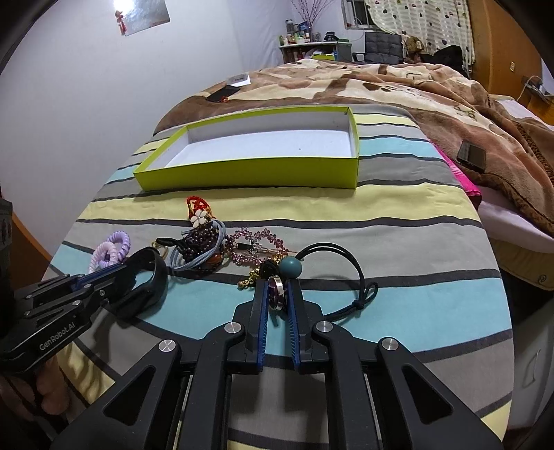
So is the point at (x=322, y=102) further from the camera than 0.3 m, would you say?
Yes
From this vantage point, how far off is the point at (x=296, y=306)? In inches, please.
Estimated at 3.5 in.
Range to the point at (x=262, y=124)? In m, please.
I'd estimate 0.297 m.
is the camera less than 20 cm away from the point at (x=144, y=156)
No
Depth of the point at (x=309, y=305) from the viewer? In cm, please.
I'd say 8.9 cm.
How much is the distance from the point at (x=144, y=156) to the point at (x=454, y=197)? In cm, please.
Best guess: 51.4 cm.
